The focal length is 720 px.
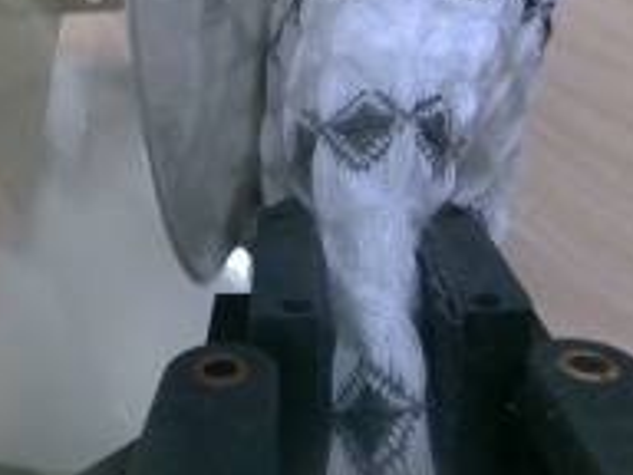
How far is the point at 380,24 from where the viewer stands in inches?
4.10

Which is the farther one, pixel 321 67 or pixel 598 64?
pixel 598 64

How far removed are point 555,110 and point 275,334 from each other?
18.3cm

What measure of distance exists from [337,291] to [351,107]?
0.026 meters

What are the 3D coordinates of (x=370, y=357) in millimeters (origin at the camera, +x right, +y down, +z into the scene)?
(6, 14, 85)

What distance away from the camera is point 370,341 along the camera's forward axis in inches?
3.39

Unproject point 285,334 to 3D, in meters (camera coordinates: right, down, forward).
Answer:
(-0.003, 0.010, 0.078)

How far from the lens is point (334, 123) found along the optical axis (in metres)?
0.099

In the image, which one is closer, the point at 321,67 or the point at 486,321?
the point at 486,321

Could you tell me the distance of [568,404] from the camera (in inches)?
2.63

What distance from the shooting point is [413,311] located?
8.9 centimetres

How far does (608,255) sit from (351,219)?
5.52 inches

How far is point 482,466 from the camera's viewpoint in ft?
0.268

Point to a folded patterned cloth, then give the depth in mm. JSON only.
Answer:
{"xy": [413, 67], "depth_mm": 101}

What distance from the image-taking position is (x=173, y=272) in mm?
209

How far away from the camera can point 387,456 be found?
82 millimetres

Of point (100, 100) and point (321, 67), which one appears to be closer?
point (321, 67)

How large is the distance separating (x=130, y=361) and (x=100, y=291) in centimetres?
2.3
